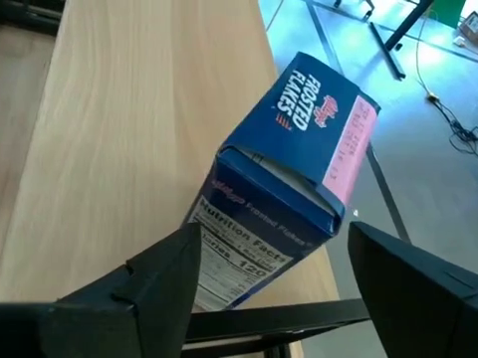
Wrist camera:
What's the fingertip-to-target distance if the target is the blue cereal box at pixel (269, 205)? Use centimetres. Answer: 2.3
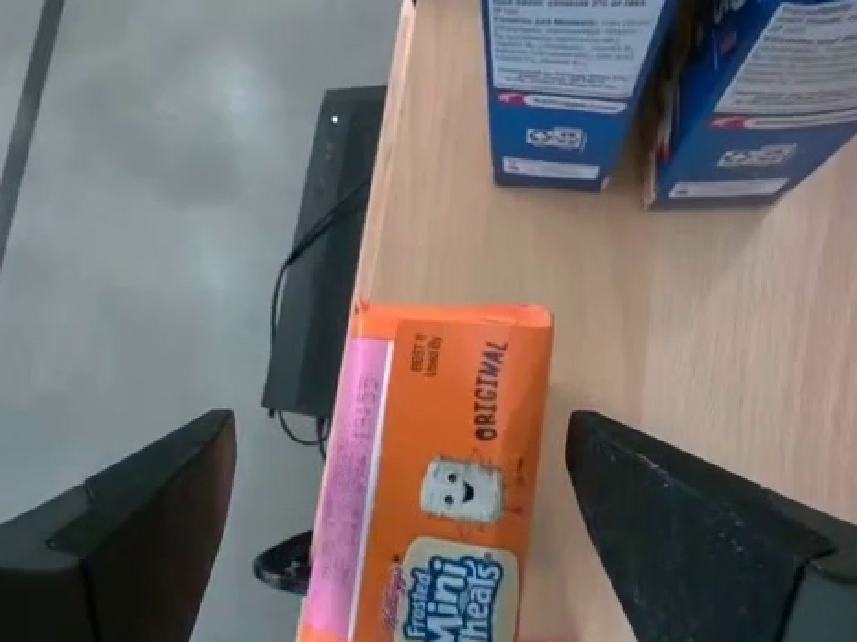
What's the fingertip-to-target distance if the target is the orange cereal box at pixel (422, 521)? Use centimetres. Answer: 1.5
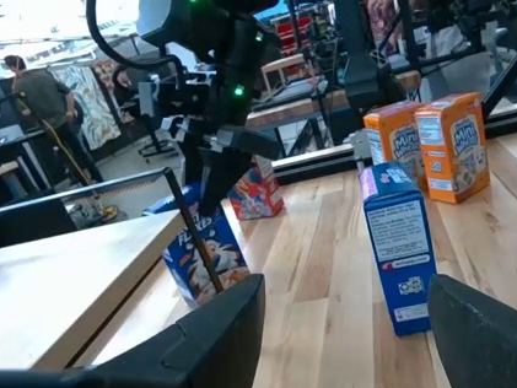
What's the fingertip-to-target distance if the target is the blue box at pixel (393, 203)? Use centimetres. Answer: 17.4
